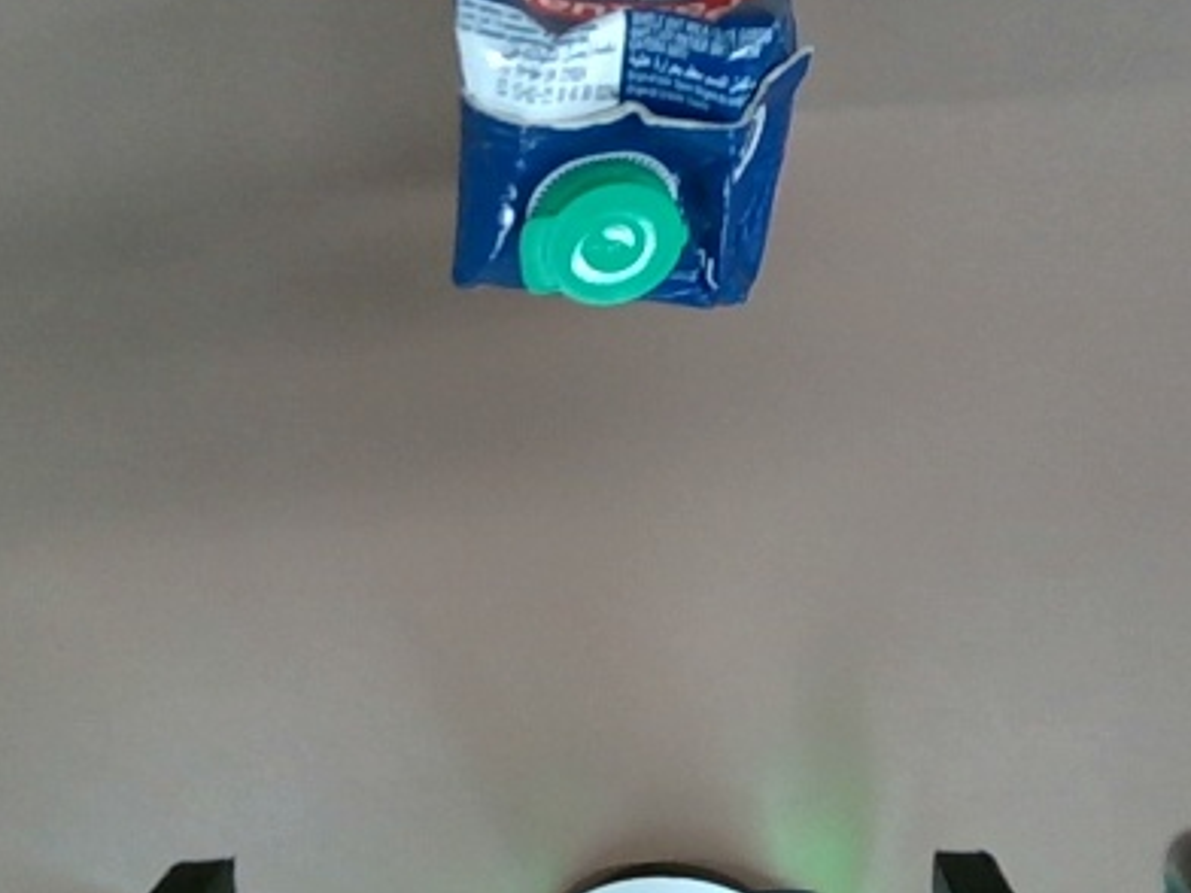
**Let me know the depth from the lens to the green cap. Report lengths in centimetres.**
roughly 24.6 centimeters

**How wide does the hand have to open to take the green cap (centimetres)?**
roughly 3.4 centimeters

